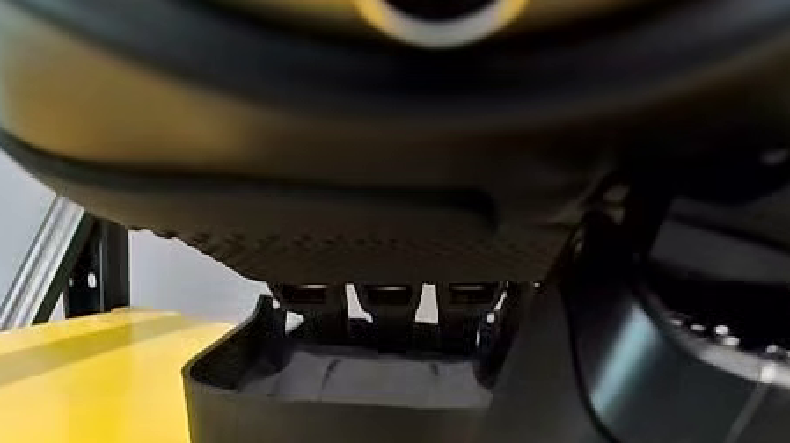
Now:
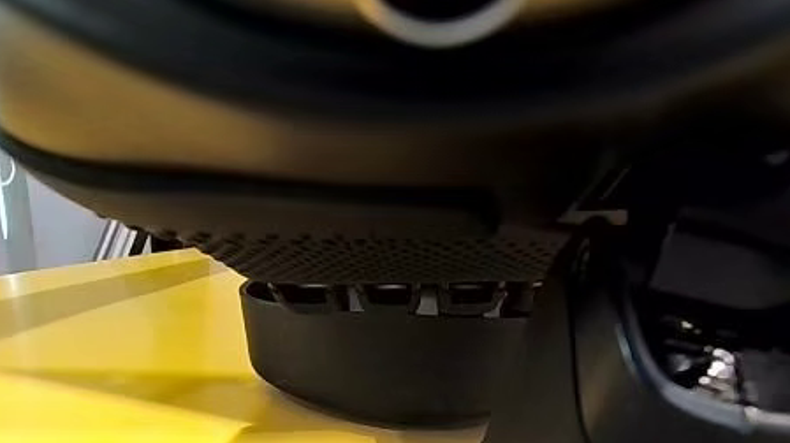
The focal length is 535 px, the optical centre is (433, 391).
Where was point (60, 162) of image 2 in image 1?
on the gripper
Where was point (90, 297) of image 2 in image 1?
out of view
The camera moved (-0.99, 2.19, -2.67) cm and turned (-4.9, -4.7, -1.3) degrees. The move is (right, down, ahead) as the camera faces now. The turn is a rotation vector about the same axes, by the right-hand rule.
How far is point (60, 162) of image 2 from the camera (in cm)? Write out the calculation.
Match in image 1: it moves with the camera, so can't triangulate
Depth by eye ~ 5.6 cm
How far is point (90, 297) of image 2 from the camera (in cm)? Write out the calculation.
Match in image 1: out of view, so can't triangulate
Depth by eye ~ 27.3 cm
